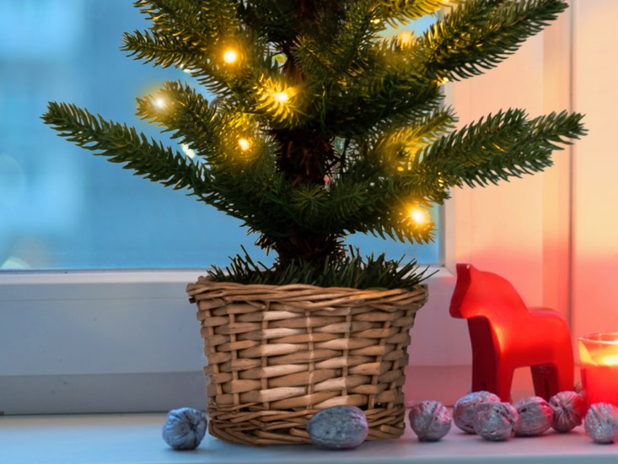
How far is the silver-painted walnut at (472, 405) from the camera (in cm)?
223.8
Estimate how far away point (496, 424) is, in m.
2.220
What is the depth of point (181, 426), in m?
2.186
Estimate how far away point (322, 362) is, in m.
2.183
